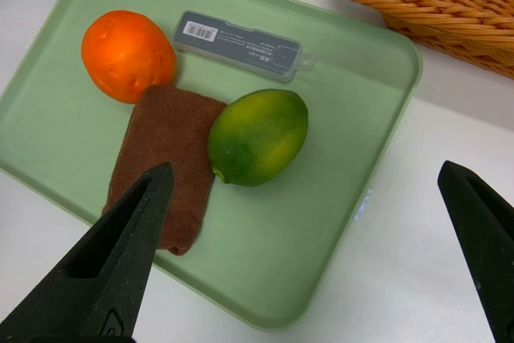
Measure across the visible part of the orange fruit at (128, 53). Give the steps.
Real size: about 7.1 cm
Endpoints: (89, 75), (163, 34)
Size in the image = sqrt((163 - 89)^2 + (75 - 34)^2) = 85 px
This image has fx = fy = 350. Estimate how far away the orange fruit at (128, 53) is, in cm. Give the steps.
Distance = focal length * real size / size in the image = 350 * 7.1 / 85 = 29.2 cm
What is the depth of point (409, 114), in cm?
29.1
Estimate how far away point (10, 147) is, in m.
0.363
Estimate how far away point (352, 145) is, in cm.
29.3
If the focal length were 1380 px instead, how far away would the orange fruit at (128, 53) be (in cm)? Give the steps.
Distance = focal length * real size / size in the image = 1380 * 7.1 / 85 = 115.3 cm
